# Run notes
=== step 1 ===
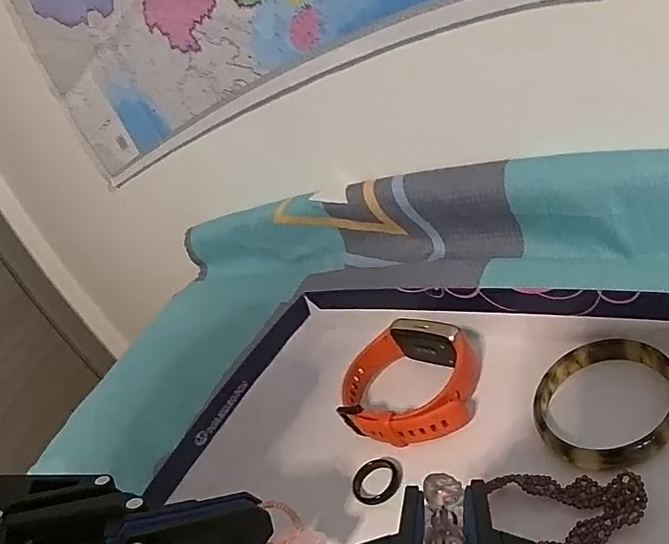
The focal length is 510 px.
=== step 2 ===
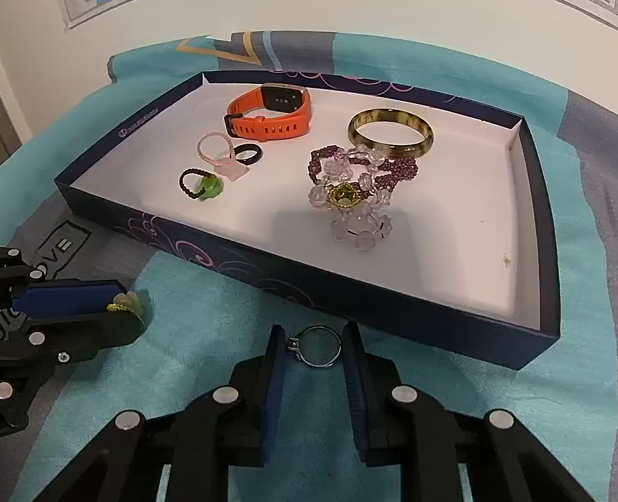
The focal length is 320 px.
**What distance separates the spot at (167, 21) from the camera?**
36.4 centimeters

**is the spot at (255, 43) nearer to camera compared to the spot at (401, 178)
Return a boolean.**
false

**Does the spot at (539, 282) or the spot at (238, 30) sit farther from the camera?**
the spot at (238, 30)

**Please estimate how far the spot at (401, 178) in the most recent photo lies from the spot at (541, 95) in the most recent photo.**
21.2 centimeters

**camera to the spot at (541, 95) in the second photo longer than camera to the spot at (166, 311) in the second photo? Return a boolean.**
true

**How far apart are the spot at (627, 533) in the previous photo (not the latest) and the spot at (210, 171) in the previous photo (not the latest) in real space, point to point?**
51.3 centimeters

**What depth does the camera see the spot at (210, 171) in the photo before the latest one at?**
54.3 centimeters

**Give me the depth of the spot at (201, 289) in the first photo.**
55.1 centimeters

